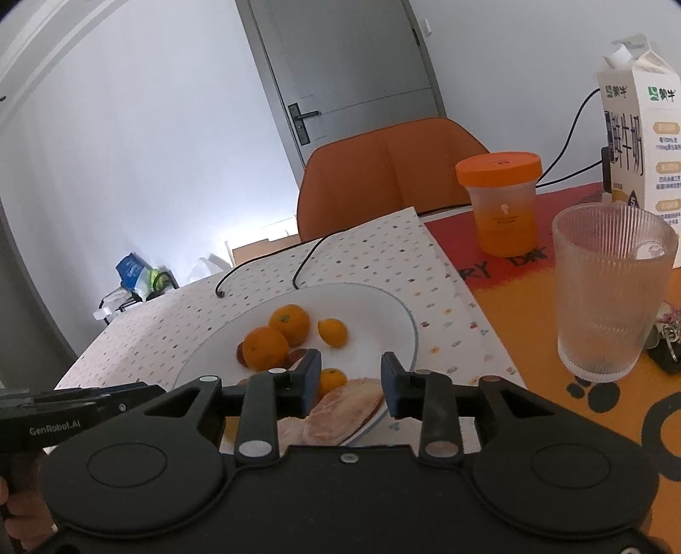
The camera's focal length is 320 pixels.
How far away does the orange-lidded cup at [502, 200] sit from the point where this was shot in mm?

295 millimeters

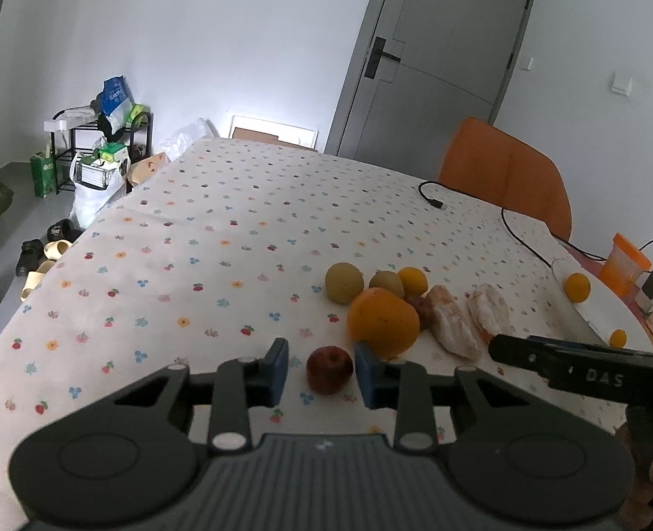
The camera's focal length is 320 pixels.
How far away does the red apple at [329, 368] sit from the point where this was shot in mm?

148 millimeters

